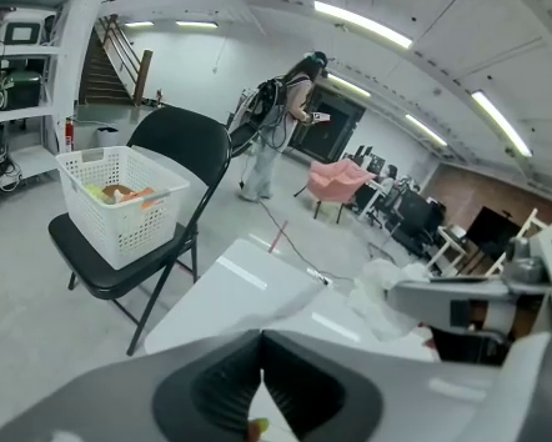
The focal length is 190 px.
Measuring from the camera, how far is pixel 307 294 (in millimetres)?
601

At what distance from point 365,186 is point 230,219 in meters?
2.987

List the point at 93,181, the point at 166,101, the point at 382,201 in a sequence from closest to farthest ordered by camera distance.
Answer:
the point at 93,181, the point at 382,201, the point at 166,101

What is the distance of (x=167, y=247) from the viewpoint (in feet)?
1.736

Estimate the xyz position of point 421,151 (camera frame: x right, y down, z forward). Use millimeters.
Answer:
(4434, -2163, 4917)

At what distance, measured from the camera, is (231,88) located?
12.502ft

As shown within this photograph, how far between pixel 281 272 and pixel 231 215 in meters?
1.126

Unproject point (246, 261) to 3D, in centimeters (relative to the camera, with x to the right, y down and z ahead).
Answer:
(-9.6, 13.4, 60.5)

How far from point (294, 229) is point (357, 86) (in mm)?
4154

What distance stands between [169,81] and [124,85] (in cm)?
129.9

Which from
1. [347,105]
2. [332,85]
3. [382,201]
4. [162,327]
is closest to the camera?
[162,327]

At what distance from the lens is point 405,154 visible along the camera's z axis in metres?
5.067

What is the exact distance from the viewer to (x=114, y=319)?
55.7cm

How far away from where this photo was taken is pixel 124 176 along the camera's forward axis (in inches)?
21.87

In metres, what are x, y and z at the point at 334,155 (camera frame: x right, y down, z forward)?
(1.976, -2.233, 6.205)

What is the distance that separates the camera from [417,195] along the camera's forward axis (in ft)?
7.214

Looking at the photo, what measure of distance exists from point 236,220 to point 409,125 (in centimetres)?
576.0

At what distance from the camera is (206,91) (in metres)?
3.924

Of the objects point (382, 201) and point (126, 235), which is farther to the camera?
point (382, 201)

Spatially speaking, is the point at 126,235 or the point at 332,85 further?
the point at 332,85

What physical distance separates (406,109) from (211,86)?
4.635 m

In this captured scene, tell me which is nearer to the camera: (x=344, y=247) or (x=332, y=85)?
(x=344, y=247)

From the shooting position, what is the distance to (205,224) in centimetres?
138.8
